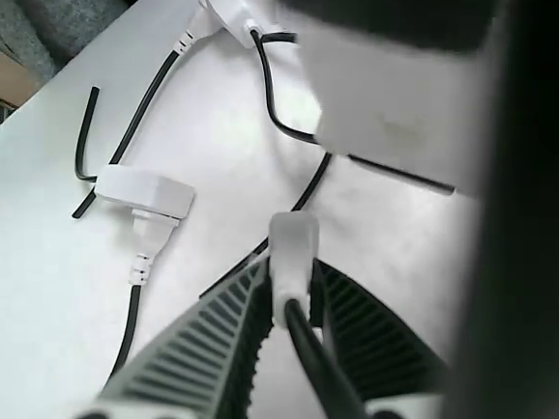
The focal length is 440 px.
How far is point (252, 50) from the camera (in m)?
0.222
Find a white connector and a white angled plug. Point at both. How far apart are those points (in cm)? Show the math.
White connector: at (294, 230), depth ~ 12.5 cm
White angled plug: at (159, 201), depth ~ 20.7 cm
Difference across the image ~ 6.5 cm
Depth difference = 20.7 - 12.5 = 8.2 cm
Straight-line distance = sqrt(difference across the image**2 + depth difference**2) = sqrt(6.5**2 + 8.2**2) = 10.5 cm
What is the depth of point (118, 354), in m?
0.199
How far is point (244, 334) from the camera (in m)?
0.098
